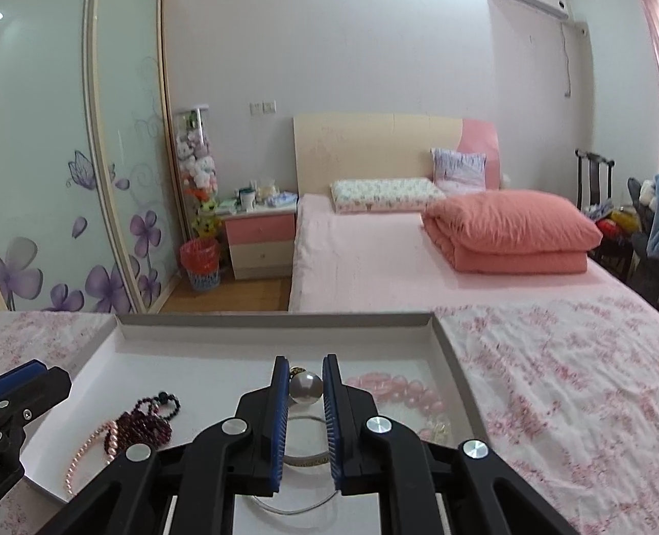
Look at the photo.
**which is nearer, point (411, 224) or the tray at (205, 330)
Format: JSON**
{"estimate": "tray at (205, 330)"}

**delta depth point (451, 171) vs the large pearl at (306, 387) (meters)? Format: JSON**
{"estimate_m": 1.79}

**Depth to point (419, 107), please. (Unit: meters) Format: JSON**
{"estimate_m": 1.94}

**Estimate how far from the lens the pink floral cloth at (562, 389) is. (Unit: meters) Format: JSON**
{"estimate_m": 0.20}

